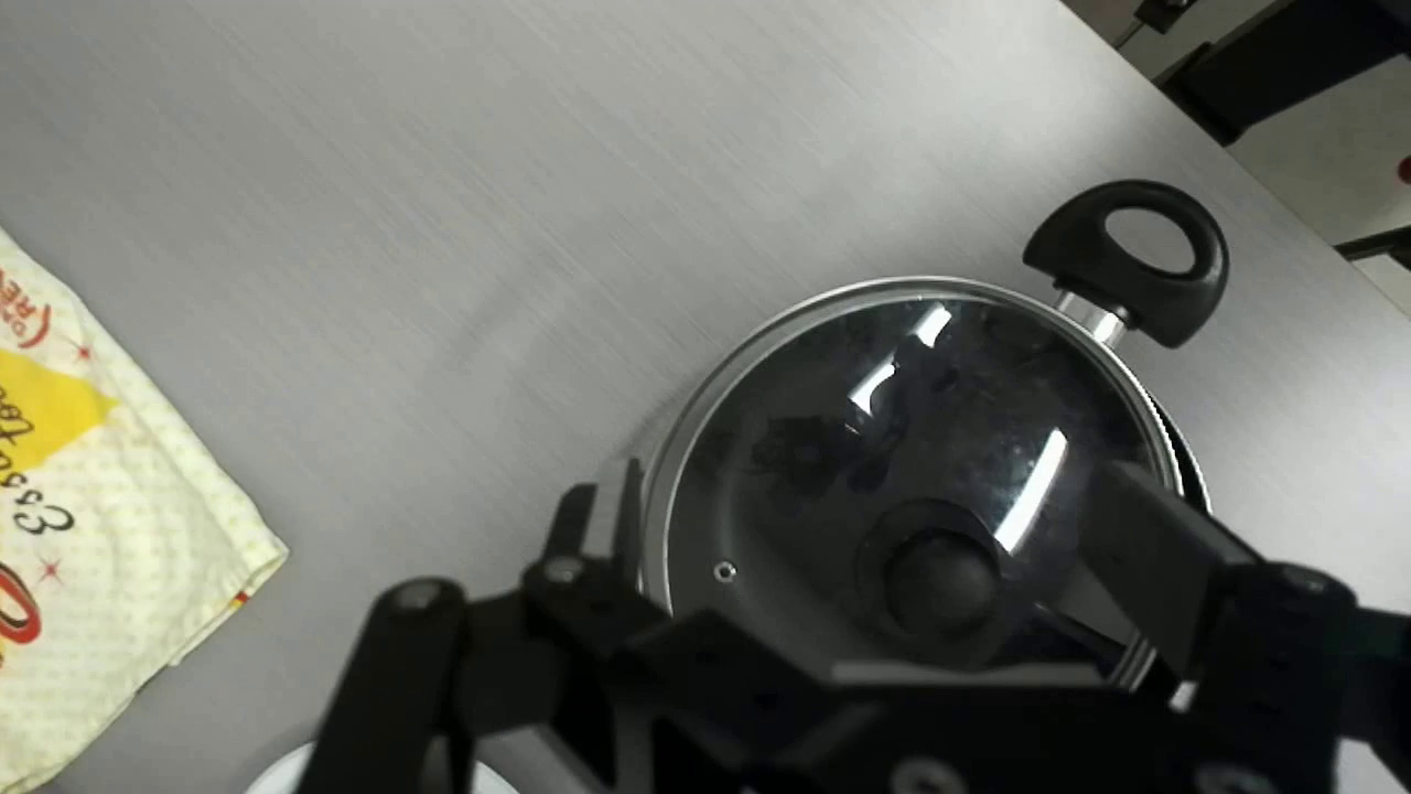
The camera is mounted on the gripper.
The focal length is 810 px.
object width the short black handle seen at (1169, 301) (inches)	3.1
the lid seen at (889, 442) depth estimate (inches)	14.7
